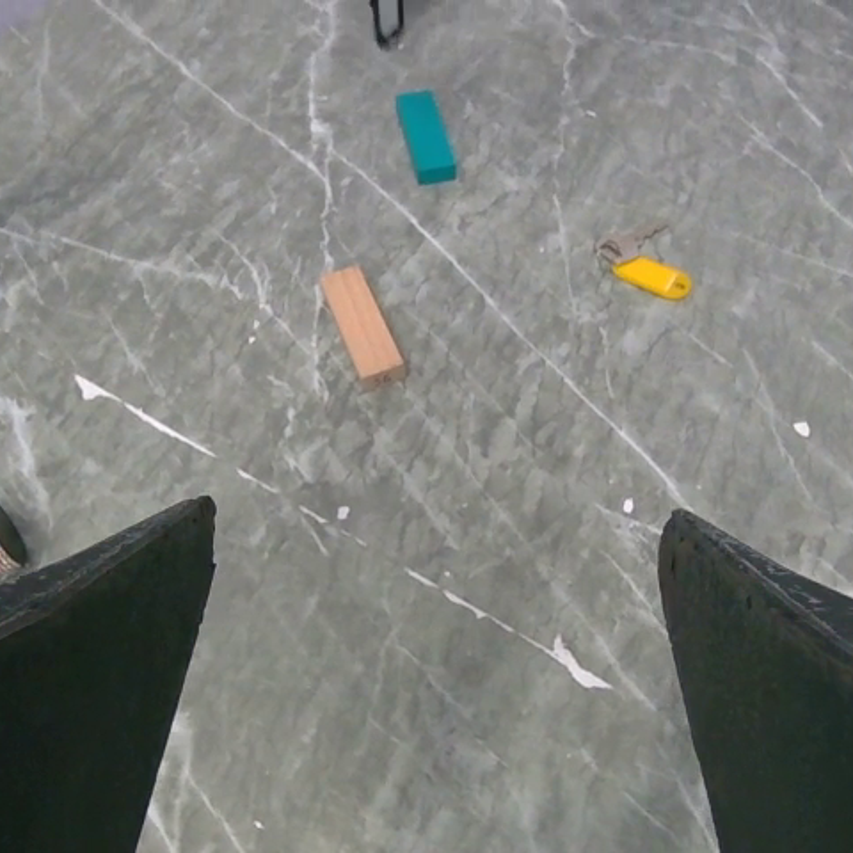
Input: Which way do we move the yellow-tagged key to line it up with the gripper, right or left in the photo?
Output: left
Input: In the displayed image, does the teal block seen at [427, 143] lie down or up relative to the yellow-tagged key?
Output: up
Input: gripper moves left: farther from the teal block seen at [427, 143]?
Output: no
